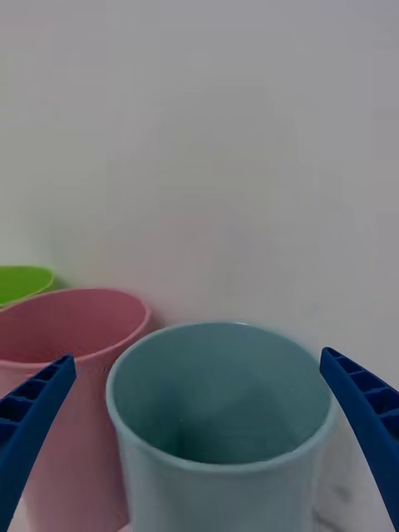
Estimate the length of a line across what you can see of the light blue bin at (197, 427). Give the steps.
Physical size ≈ 13.0 cm
Edge pixels: (115, 427), (331, 427)
Size in pixels = 331 − 115 = 216 px
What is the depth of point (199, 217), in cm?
33.6
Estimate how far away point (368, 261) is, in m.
0.26
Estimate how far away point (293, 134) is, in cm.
26.6
